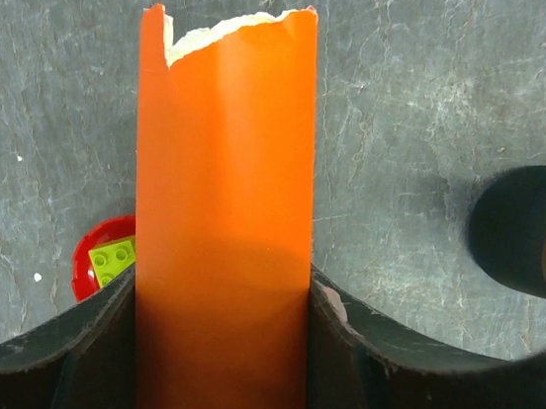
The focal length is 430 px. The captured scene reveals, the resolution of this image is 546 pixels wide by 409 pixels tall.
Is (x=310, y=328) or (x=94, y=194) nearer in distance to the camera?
(x=310, y=328)

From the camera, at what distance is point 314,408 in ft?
0.356

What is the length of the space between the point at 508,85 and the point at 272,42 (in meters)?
0.267

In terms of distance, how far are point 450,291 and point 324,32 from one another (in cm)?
21.3

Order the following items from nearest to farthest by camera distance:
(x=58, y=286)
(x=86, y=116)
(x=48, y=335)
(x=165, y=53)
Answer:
(x=48, y=335) → (x=165, y=53) → (x=86, y=116) → (x=58, y=286)

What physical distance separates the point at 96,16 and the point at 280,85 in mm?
260

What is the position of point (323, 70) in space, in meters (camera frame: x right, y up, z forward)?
(0.035, 0.095, 0.311)

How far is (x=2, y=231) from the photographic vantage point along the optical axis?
0.327 metres

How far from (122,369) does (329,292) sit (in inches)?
2.10

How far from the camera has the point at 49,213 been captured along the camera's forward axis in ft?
1.065

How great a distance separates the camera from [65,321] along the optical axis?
0.083 metres

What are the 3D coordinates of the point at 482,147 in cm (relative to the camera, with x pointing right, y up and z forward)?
(14.7, 4.0, 32.0)

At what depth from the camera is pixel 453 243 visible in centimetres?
33.0

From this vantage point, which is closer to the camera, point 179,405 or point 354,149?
point 179,405

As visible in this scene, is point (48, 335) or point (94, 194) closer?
point (48, 335)

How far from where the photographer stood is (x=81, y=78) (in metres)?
0.309

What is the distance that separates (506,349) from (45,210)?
0.375m

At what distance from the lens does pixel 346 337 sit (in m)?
0.081

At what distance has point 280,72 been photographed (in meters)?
0.106

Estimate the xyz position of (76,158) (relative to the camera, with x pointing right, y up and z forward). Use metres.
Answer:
(-0.153, 0.036, 0.318)

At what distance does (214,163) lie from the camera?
0.339 feet

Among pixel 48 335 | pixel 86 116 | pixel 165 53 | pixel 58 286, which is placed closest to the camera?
pixel 48 335

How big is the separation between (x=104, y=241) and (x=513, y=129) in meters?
0.299
